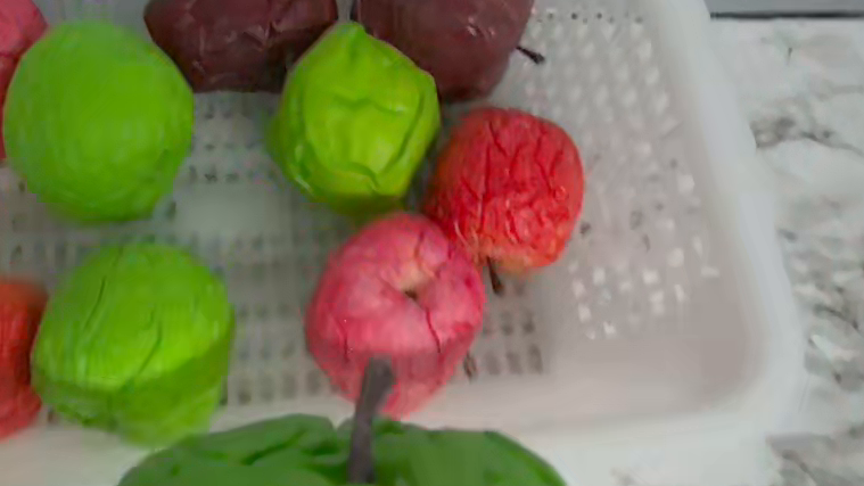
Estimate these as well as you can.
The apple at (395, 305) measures 6.2 cm across.
